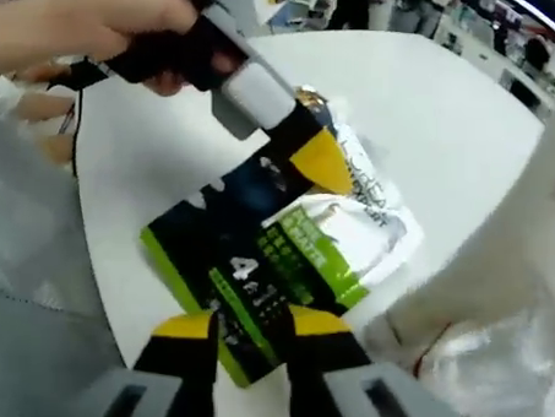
The surface at (278, 144) — depth?

Roughly 0.122 meters from the viewpoint.

Calculate the distance from the surface at (117, 108) to the surface at (396, 222).

Approximately 0.326 meters.

Tell me how far it is between the surface at (222, 45) and the surface at (91, 86).

approx 0.363 meters

the surface at (113, 221) vs the surface at (222, 45), which is further away

The surface at (113, 221) is further.

Find the distance between the surface at (278, 144) and the surface at (278, 61).

Close to 0.307 meters.

Tell me whether the surface at (396, 222) is closer to the camera than the surface at (278, 61).

yes

distance from camera to the surface at (91, 86)?

The depth is 0.300 meters.

